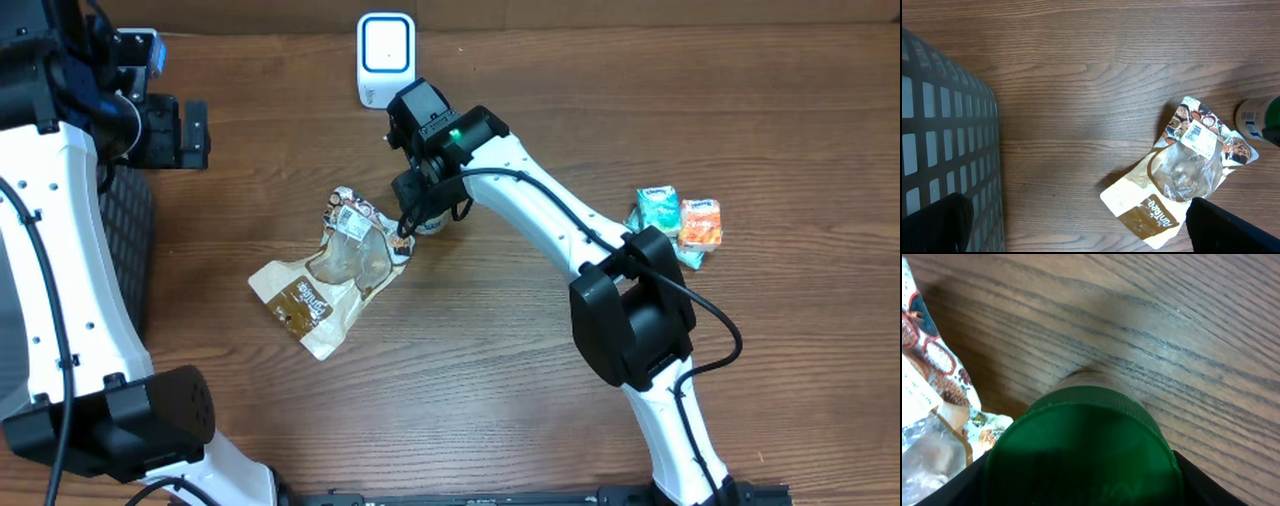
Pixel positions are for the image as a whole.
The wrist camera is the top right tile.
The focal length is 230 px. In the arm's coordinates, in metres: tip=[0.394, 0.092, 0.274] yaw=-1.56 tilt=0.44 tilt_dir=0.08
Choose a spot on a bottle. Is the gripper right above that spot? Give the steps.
Bottle: at (1262, 118)
Spot straight below the gripper: (1082, 143)
Gap right in the picture ≈ 0.241 m
Gap up in the picture ≈ 0.043 m
Picture right, in the arm's axes = (cos(yaw), sin(yaw)) = (cos(-1.56), sin(-1.56)) = (0.011, -1.000)
Picture up, in the arm's axes = (-sin(yaw), cos(yaw)) = (1.000, 0.011)
Move = gap right * picture right + gap up * picture up = 0.241 * (0.011, -1.000) + 0.043 * (1.000, 0.011) = (0.046, -0.241) m
Target = tip + move = (0.394, 0.092) + (0.046, -0.241) = (0.440, -0.149) m
Length of the move = sqrt(0.046^2 + (-0.241)^2) = 0.245 m
Lined up (within 0.02 m)? 0.245 >= 0.02, so no
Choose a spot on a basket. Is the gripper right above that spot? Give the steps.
Basket: at (937, 126)
Spot straight below the gripper: (1082, 143)
Gap right in the picture ≈ -0.107 m
Gap up in the picture ≈ 0.031 m
Picture right, in the arm's axes = (cos(yaw), sin(yaw)) = (cos(-1.56), sin(-1.56)) = (0.011, -1.000)
Picture up, in the arm's axes = (-sin(yaw), cos(yaw)) = (1.000, 0.011)
Move = gap right * picture right + gap up * picture up = -0.107 * (0.011, -1.000) + 0.031 * (1.000, 0.011) = (0.030, 0.107) m
Target = tip + move = (0.394, 0.092) + (0.030, 0.107) = (0.424, 0.199) m
Length of the move = sqrt(0.030^2 + 0.107^2) = 0.111 m
Lined up (within 0.02 m)? 0.111 >= 0.02, so no
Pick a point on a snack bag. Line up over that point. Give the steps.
Snack bag: at (1181, 175)
Spot straight below the gripper: (1082, 143)
Gap right in the picture ≈ 0.148 m
Gap up in the picture ≈ -0.042 m
Picture right, in the arm's axes = (cos(yaw), sin(yaw)) = (cos(-1.56), sin(-1.56)) = (0.011, -1.000)
Picture up, in the arm's axes = (-sin(yaw), cos(yaw)) = (1.000, 0.011)
Move = gap right * picture right + gap up * picture up = 0.148 * (0.011, -1.000) + (-0.042) * (1.000, 0.011) = (-0.040, -0.148) m
Target = tip + move = (0.394, 0.092) + (-0.040, -0.148) = (0.354, -0.056) m
Length of the move = sqrt((-0.040)^2 + (-0.148)^2) = 0.153 m
Lined up before moving (within 0.02 m)? 0.153 >= 0.02, so no
